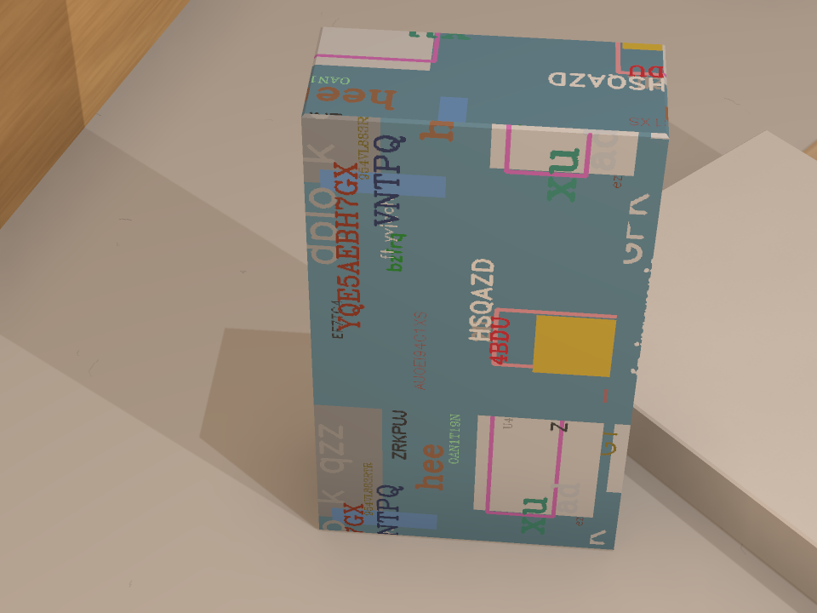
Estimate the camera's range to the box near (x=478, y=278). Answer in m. 0.47
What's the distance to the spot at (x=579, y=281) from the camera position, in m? 0.47
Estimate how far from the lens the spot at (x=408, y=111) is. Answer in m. 0.44
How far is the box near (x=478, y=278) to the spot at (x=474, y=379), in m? 0.04
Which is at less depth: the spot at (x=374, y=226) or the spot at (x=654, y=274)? spot at (x=374, y=226)
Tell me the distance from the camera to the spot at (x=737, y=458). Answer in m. 0.54
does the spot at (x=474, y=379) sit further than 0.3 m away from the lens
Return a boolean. True
